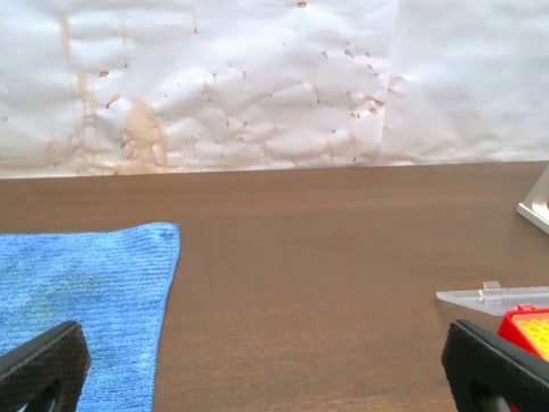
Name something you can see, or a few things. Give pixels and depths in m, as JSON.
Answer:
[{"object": "cloth", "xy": [23, 291], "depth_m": 0.351}]

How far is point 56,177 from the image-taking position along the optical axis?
1.939 feet

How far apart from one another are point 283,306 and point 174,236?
164mm

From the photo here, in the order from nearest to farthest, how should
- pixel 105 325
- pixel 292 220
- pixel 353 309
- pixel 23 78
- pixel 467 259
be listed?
pixel 105 325, pixel 353 309, pixel 467 259, pixel 292 220, pixel 23 78

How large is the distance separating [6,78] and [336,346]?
579 mm

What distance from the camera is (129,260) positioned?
39.9 cm

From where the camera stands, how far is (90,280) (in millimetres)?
368

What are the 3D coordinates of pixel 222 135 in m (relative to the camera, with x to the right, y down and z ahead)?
(-0.086, -0.114, 0.602)

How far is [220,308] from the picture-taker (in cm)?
34.4

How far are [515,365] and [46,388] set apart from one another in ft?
0.327

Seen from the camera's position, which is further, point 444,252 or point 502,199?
point 502,199

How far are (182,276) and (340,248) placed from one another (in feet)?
0.597

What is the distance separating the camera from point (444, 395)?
27.6cm

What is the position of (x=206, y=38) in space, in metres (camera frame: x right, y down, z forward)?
(-0.100, -0.244, 0.536)

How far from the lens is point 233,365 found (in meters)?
0.291

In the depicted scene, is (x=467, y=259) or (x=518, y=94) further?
(x=518, y=94)

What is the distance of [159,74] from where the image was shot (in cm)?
54.9

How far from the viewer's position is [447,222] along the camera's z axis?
19.40 inches
